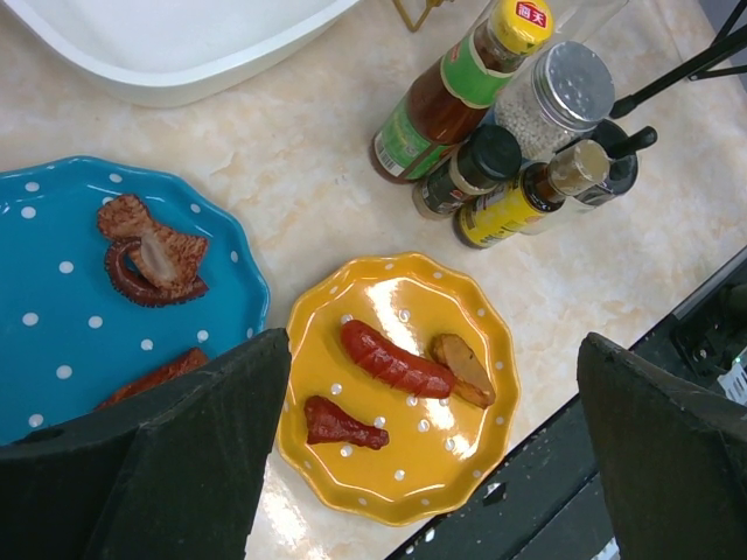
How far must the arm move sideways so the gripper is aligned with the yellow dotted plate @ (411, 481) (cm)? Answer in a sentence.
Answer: To be in line with the yellow dotted plate @ (411, 481), the fingertips should slide 1.3 cm left.
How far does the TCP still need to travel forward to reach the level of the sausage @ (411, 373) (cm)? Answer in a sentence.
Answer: The remaining forward travel before the fingers are even with the sausage @ (411, 373) is 10.0 cm.
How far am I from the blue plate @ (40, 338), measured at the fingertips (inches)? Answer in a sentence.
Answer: The blue plate @ (40, 338) is located 10.8 in from the end effector's fingertips.
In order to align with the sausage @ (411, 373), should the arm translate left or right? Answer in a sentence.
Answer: Horizontally, the sausage @ (411, 373) is offset from the gripper to the left.
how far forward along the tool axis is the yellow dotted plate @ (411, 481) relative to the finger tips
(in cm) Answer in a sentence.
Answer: Counting only the direction the gripper points, the yellow dotted plate @ (411, 481) is ahead of the jaw tips by 4.6 cm.
